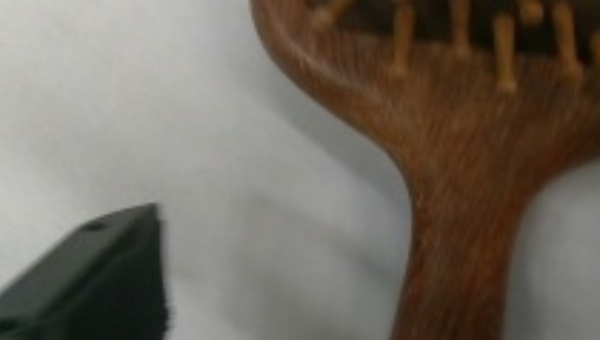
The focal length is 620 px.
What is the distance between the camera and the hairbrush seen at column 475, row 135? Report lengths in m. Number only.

0.10

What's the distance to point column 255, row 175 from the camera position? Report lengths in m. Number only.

0.12

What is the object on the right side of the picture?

It is a wooden hairbrush, partly out of view.

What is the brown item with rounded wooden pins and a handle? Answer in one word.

Hairbrush

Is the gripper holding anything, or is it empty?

Not holding anything visible

